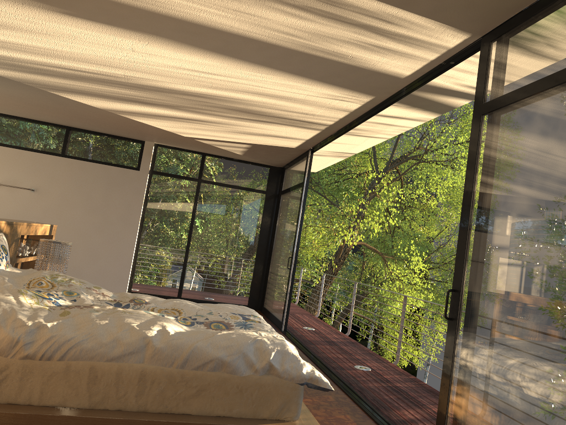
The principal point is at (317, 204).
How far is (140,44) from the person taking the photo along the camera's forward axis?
2990mm

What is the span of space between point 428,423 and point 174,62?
3.07 meters

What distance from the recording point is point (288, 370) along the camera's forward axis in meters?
2.38

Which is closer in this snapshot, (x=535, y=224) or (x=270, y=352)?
(x=535, y=224)

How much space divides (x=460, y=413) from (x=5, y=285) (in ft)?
8.52

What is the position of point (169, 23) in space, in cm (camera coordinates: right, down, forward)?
(-81, -100, 269)

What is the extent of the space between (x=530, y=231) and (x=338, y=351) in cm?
388

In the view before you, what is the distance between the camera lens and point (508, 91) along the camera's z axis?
2545mm

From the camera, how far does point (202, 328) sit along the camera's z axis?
2.73m

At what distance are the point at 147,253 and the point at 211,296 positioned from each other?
125 cm

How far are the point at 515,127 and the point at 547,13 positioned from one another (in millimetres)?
557

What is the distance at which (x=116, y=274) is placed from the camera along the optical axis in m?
7.65

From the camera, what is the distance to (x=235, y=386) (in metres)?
2.29

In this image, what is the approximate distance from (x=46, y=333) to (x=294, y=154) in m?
5.29

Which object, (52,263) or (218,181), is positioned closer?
(52,263)

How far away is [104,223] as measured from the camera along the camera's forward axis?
7651 millimetres

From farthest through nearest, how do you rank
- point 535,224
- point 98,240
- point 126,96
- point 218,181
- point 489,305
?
point 218,181
point 98,240
point 126,96
point 489,305
point 535,224

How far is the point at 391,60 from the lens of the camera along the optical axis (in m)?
3.26

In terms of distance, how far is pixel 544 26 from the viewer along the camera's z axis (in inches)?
92.8

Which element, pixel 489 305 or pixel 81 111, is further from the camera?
pixel 81 111

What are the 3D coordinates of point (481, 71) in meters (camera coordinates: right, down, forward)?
(0.95, -0.77, 2.82)

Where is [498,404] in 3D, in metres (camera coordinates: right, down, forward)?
(0.82, 0.90, 2.21)

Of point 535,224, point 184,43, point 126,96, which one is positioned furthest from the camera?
point 126,96
